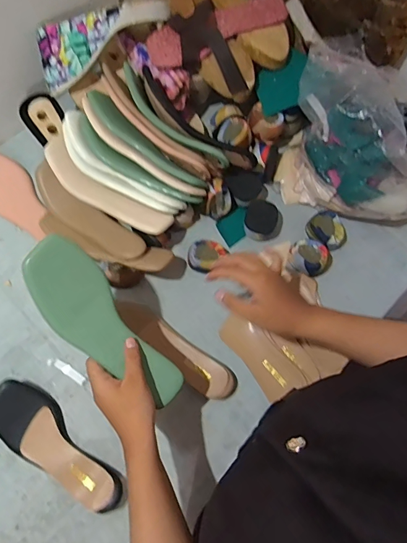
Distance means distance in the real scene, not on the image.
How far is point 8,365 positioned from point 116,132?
39.7cm

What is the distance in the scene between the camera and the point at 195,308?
61.9cm

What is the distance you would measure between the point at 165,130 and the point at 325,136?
0.791 feet

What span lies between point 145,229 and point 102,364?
216 millimetres

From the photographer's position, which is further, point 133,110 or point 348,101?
point 133,110

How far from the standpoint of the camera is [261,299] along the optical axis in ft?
1.487

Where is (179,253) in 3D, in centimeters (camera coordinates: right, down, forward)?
(-3.9, -2.9, 64.4)

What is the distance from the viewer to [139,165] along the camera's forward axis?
23.58 inches

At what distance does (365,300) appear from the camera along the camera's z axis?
607 mm

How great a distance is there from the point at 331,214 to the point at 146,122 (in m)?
0.324

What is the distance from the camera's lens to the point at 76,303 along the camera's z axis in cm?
45.7

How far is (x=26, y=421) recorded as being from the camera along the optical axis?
56.3 cm

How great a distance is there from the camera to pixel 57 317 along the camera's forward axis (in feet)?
1.471

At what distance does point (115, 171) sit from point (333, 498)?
0.516m

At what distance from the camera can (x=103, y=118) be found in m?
0.594

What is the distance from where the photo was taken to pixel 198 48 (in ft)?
2.013

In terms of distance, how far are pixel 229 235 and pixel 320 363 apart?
248 mm

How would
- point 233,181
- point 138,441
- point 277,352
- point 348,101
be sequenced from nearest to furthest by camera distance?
point 138,441
point 348,101
point 277,352
point 233,181

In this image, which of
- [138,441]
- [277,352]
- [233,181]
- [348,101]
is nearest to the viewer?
[138,441]

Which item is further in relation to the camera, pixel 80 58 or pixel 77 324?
pixel 80 58

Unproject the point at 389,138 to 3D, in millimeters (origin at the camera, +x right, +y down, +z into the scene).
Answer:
(244, -174, 513)

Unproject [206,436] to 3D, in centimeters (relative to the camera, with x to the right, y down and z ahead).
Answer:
(0.4, 23.9, 56.4)

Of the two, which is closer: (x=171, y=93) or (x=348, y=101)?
(x=348, y=101)
